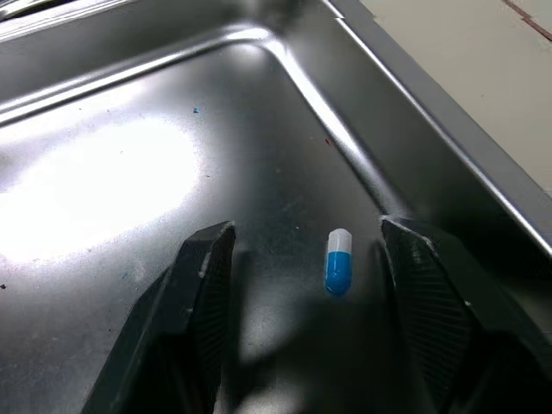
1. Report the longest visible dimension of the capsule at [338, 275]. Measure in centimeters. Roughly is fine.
2cm
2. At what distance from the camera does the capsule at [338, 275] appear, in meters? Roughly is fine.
0.10m
